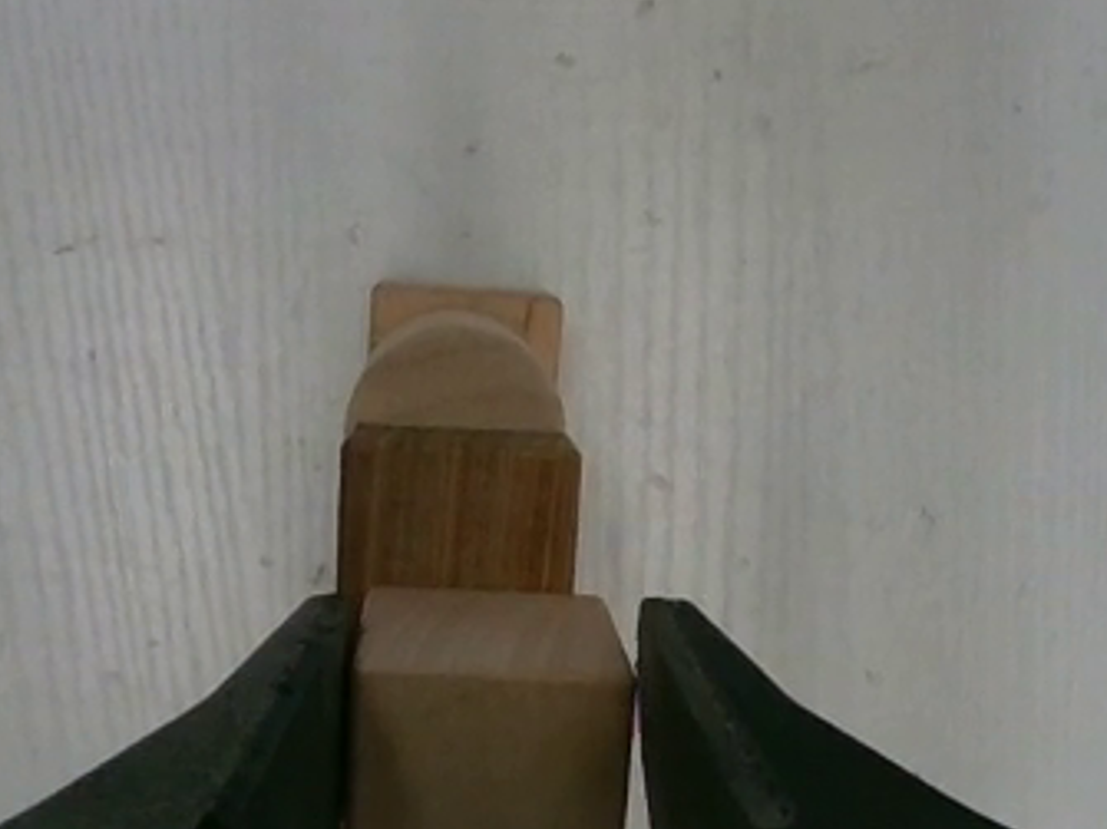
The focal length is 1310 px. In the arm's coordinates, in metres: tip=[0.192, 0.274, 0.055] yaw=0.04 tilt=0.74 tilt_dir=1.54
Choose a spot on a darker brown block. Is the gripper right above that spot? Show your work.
Darker brown block: pixel (460, 513)
Where the gripper would land: (503, 592)
Offset right in the image ~ -0.005 m
Offset up in the image ~ 0.006 m
Image right, in the arm's axes = (cos(yaw), sin(yaw)) = (cos(0.04), sin(0.04)) = (0.999, 0.040)
Image up, in the arm's axes = (-sin(yaw), cos(yaw)) = (-0.040, 0.999)
Move = offset right * image right + offset up * image up = -0.005 * (0.999, 0.040) + 0.006 * (-0.040, 0.999) = (-0.005, 0.006) m
Goal = tip + move = (0.192, 0.274) + (-0.005, 0.006) = (0.187, 0.280) m
Length of the move = sqrt((-0.005)**2 + 0.006**2) = 0.008 m
Lined up (within 0.02 m)? 0.008 < 0.02, so yes
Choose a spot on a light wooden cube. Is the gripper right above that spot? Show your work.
Light wooden cube: pixel (490, 757)
Where the gripper would land: (503, 592)
Offset right in the image ~ -0.002 m
Offset up in the image ~ -0.011 m
Image right, in the arm's axes = (cos(yaw), sin(yaw)) = (cos(0.04), sin(0.04)) = (0.999, 0.040)
Image up, in the arm's axes = (-sin(yaw), cos(yaw)) = (-0.040, 0.999)
Move = offset right * image right + offset up * image up = -0.002 * (0.999, 0.040) + (-0.011) * (-0.040, 0.999) = (-0.002, -0.011) m
Goal = tip + move = (0.192, 0.274) + (-0.002, -0.011) = (0.190, 0.263) m
Length of the move = sqrt((-0.002)**2 + (-0.011)**2) = 0.011 m
Lined up (within 0.02 m)? 0.011 < 0.02, so yes
